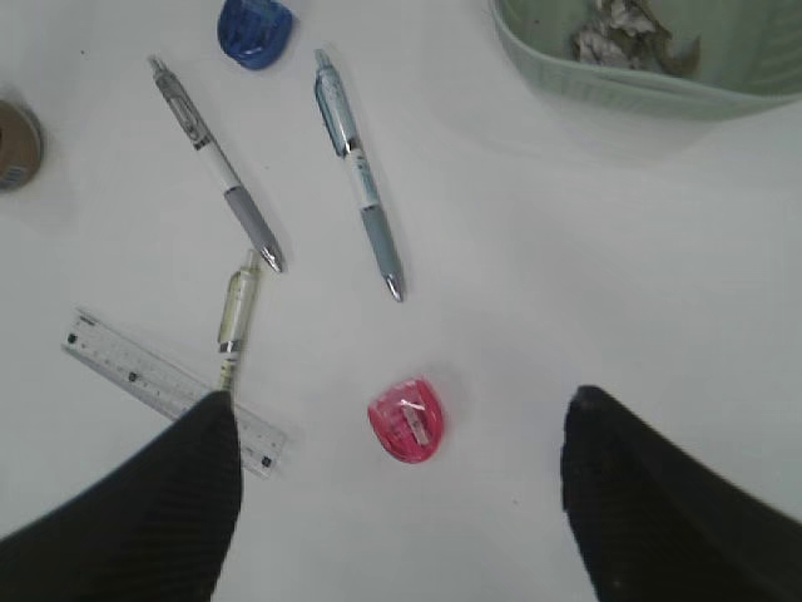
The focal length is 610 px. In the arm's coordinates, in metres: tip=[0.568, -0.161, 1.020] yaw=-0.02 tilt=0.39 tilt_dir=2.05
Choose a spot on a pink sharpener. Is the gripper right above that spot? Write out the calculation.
Pink sharpener: pixel (405, 417)
Where the gripper would land: (469, 288)
Gap right in the picture ≈ -0.034 m
Gap up in the picture ≈ -0.071 m
Picture right, in the arm's axes = (cos(yaw), sin(yaw)) = (cos(-0.02), sin(-0.02)) = (1.000, -0.020)
Picture up, in the arm's axes = (-sin(yaw), cos(yaw)) = (0.020, 1.000)
Move = gap right · picture right + gap up · picture up = -0.034 · (1.000, -0.020) + (-0.071) · (0.020, 1.000) = (-0.035, -0.070) m
Target = tip + move = (0.568, -0.161) + (-0.035, -0.070) = (0.533, -0.231) m
Distance to move = √((-0.035)² + (-0.070)²) = 0.078 m
Lined up (within 0.02 m)? 0.078 ≥ 0.02, so no
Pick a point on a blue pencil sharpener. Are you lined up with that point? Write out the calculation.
Blue pencil sharpener: pixel (255, 28)
Where the gripper would land: (469, 288)
Gap right in the picture ≈ -0.122 m
Gap up in the picture ≈ 0.146 m
Picture right, in the arm's axes = (cos(yaw), sin(yaw)) = (cos(-0.02), sin(-0.02)) = (1.000, -0.020)
Picture up, in the arm's axes = (-sin(yaw), cos(yaw)) = (0.020, 1.000)
Move = gap right · picture right + gap up · picture up = -0.122 · (1.000, -0.020) + 0.146 · (0.020, 1.000) = (-0.119, 0.148) m
Target = tip + move = (0.568, -0.161) + (-0.119, 0.148) = (0.449, -0.013) m
Distance to move = √((-0.119)² + 0.148²) = 0.190 m
Lined up (within 0.02 m)? 0.190 ≥ 0.02, so no
